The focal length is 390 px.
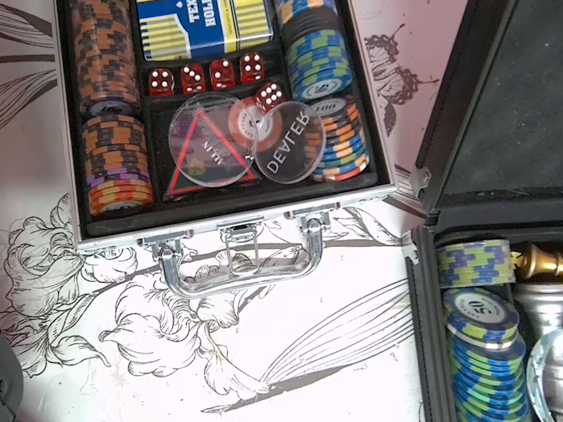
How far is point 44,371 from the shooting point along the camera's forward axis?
0.23 m

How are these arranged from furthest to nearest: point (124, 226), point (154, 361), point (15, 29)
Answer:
point (15, 29), point (154, 361), point (124, 226)

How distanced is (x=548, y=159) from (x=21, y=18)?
366 millimetres

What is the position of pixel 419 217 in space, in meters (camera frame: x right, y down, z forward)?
(0.093, 0.005, 0.288)

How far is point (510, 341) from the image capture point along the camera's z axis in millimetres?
241

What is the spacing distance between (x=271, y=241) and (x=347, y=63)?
0.12 metres

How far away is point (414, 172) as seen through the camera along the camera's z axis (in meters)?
0.29

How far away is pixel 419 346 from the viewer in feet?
0.84

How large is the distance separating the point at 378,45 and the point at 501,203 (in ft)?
0.45

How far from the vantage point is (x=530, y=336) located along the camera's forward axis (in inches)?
9.99

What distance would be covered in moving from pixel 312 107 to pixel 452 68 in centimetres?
8.4

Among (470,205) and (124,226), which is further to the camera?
(470,205)

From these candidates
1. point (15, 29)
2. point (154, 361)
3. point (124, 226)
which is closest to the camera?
point (124, 226)

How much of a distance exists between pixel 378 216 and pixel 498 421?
13.0 centimetres

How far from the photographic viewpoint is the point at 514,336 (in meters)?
0.24

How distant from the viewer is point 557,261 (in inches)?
10.24

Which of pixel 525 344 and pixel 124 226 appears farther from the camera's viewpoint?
pixel 525 344

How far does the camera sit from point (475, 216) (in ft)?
0.82

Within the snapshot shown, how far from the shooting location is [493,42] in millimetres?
177

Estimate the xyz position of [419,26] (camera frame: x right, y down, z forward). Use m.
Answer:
(0.101, -0.130, 0.317)

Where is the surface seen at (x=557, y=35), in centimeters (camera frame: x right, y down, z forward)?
(11.7, -7.1, 18.9)

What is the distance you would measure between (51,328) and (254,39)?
0.23 metres
